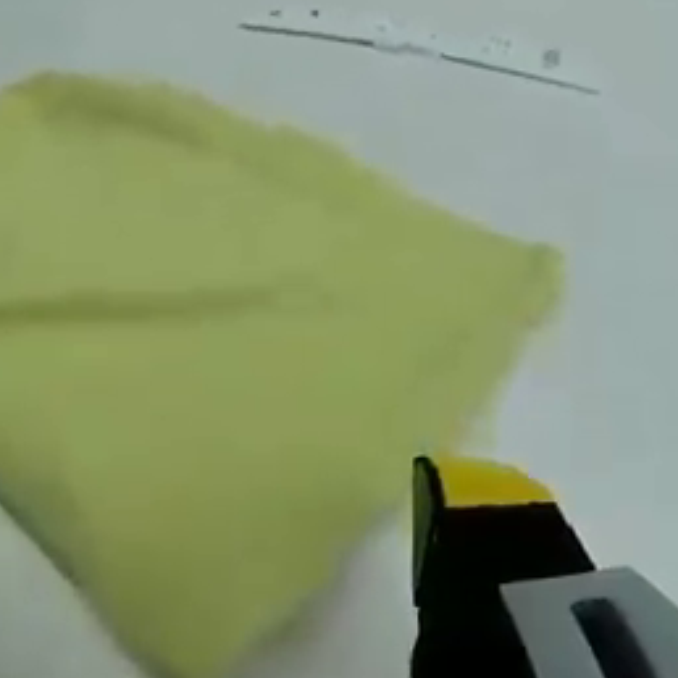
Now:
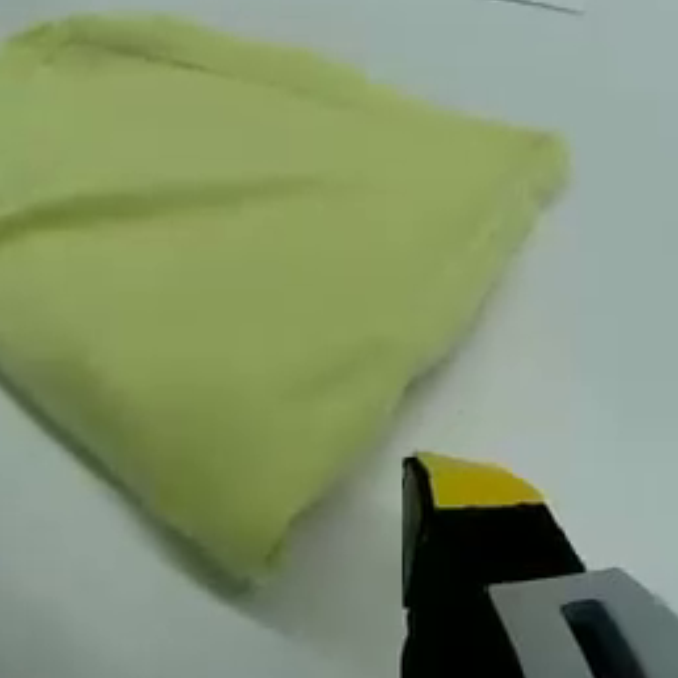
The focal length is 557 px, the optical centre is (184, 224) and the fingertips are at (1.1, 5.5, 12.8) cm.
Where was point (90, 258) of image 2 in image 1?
[73, 361]
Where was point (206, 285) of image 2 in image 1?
[184, 402]
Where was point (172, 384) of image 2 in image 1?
[145, 506]
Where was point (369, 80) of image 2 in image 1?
[368, 172]
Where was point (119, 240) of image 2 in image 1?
[102, 344]
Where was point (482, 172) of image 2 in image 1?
[473, 290]
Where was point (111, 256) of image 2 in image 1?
[93, 361]
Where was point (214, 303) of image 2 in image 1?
[191, 423]
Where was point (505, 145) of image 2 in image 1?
[501, 260]
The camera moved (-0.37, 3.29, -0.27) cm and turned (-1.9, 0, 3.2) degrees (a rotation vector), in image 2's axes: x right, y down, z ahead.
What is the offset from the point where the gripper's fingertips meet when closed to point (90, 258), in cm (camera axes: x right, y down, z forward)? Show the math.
In image 1: (73, 361)
Lens distortion: small
Corrected for the turn = (73, 361) rotated by (1.9, 0, -3.2) degrees = (81, 347)
Parallax in y = 347 − 258 = 89 px
Pixels from centre = 347 − 224 = 123 px
Depth = (focal length × move down − pixels from centre × move ahead) ÷ parallax = (557 × 3.29 − 123 × (-0.27)) ÷ 89 = (1832.53 − (-33.21)) ÷ 89 = 1865.74 ÷ 89 = 21.0 cm
Right of the camera = (x − centre x) × depth ÷ focal length = (90 − 184) × 21.0 ÷ 557 = -3.5 cm
Down from the camera = (y − centre y) × depth ÷ focal length = (258 − 224) × 21.0 ÷ 557 = 1.3 cm
Offset = (right, down, depth) − fingertips = (-3.5, 1.3, 21.0) − (1.1, 5.5, 12.8) = (-4.6, -4.2, 8.2) cm
Is that point where the fingertips would close? no
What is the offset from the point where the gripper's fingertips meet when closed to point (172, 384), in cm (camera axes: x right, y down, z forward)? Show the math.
In image 1: (145, 506)
Lens distortion: too large to triangulate
Depth by eye ≈ 15.9 cm
Right of the camera = (x − centre x) × depth ÷ focal length = (172 − 184) × 15.9 ÷ 557 = -0.3 cm
Down from the camera = (y − centre y) × depth ÷ focal length = (384 − 224) × 15.9 ÷ 557 = 4.6 cm
Offset = (right, down, depth) − fingertips = (-0.3, 4.6, 15.9) − (1.1, 5.5, 12.8) = (-1.4, -0.9, 3.1) cm
Is that point where the fingertips would close? no
